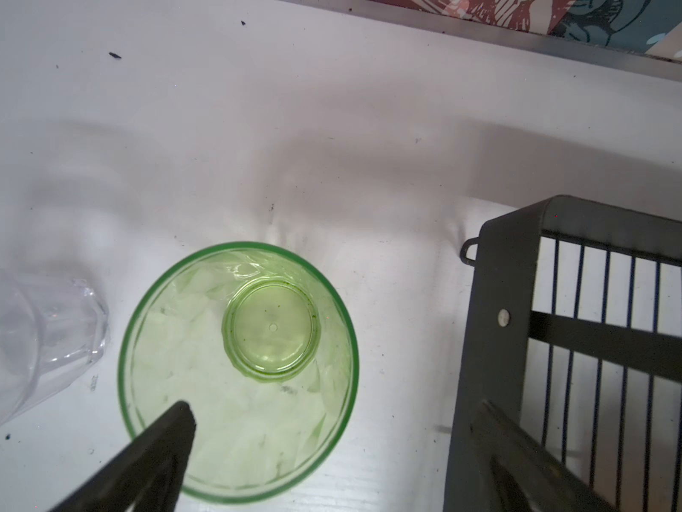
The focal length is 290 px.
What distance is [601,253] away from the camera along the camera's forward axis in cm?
20.2

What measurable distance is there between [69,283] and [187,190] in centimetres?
8.5

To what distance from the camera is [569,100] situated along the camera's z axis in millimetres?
226

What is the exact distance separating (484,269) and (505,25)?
214mm

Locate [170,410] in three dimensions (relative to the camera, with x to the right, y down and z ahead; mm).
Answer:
(-52, 44, 86)

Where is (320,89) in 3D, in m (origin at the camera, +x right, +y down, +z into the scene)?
(-0.016, -0.113, 0.207)

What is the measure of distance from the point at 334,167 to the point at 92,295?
17.7cm

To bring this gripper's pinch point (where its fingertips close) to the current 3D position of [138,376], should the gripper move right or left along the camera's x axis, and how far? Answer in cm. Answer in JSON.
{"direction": "left", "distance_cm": 6.8}

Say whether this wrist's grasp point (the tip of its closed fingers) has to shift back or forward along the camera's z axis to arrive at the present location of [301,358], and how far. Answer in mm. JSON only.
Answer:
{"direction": "forward", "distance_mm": 94}

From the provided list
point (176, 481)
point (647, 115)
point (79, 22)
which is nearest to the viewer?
point (176, 481)

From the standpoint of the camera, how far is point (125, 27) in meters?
0.196

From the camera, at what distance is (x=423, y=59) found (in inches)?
8.54

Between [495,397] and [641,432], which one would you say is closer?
[495,397]

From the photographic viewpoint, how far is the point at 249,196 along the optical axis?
195 mm

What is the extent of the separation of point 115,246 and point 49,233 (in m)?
0.043

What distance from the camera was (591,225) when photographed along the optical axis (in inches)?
6.50

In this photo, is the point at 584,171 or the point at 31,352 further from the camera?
the point at 584,171

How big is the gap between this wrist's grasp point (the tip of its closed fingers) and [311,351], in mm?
96

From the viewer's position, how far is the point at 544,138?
0.221 m

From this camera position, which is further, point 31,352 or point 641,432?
point 641,432

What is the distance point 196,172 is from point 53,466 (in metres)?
0.191

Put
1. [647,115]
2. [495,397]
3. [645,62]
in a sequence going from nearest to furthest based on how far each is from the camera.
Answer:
[495,397]
[647,115]
[645,62]

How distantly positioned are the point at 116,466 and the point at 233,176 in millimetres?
163

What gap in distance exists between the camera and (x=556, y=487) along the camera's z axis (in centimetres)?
6.4

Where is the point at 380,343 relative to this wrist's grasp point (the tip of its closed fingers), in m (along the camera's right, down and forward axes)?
(0.031, 0.006, 0.101)

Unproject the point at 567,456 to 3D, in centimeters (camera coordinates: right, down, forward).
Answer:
(15.1, 12.5, 20.0)

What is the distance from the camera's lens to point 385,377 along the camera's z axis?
19.5 cm
